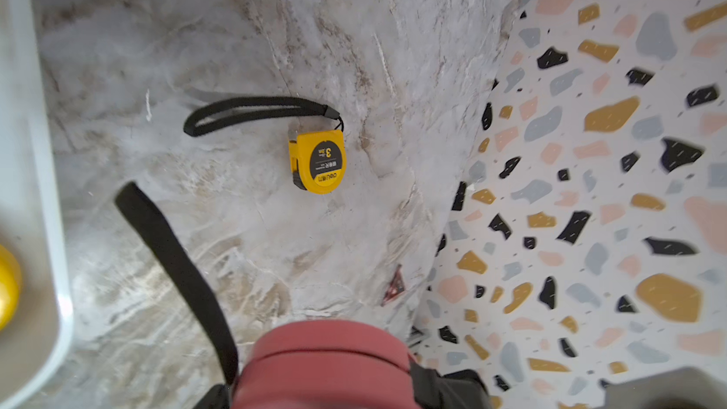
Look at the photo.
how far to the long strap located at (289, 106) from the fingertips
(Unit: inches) 8.8 in
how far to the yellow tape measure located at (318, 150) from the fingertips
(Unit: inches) 8.1 in
